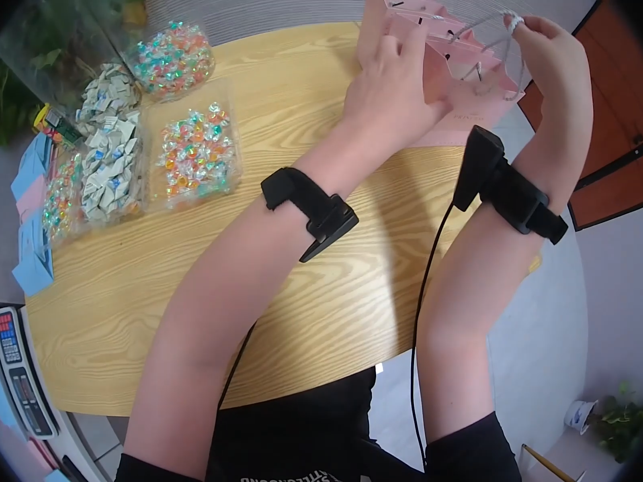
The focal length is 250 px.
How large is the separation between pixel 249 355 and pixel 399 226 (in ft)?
0.775

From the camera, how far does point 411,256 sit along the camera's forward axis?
288mm

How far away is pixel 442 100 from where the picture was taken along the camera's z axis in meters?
0.210

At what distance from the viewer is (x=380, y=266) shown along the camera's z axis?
284 mm

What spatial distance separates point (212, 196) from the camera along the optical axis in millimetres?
283

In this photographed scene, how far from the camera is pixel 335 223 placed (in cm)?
18.8

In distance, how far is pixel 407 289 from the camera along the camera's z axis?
0.282m

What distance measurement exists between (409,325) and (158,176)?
38.8cm

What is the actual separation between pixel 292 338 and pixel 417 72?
29.6 centimetres

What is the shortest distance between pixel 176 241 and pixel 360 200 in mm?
234

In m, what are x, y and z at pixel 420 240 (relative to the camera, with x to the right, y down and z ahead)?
(0.124, -0.001, 0.292)

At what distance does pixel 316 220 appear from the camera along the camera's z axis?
0.576 feet

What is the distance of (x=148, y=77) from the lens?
0.247 m

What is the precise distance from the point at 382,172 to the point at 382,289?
148 mm

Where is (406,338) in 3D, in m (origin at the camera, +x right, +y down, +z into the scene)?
(0.103, 0.118, 0.270)

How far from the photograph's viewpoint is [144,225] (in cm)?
26.6

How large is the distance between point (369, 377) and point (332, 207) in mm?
367

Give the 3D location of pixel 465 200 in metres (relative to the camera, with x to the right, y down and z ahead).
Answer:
(0.122, -0.034, 0.182)
